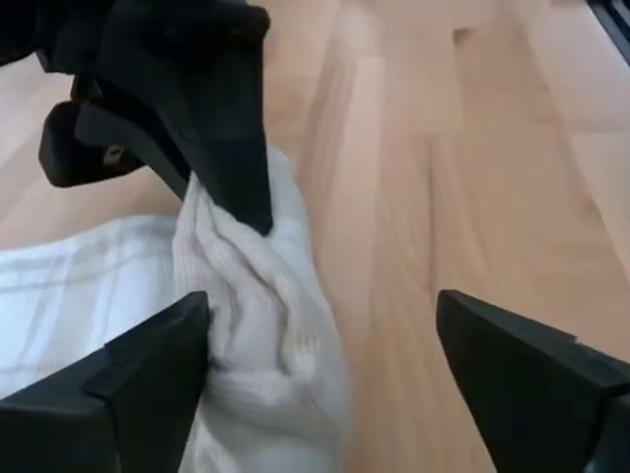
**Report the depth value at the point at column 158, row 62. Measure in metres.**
0.141m, roughly.

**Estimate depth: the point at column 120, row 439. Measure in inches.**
It's 2.4in away.

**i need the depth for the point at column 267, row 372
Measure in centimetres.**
10.5cm from the camera.

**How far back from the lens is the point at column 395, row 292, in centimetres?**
The depth is 18.4cm.

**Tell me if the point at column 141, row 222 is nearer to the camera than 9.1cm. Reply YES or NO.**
NO

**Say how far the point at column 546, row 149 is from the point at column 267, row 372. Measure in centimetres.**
Just about 20.2cm.

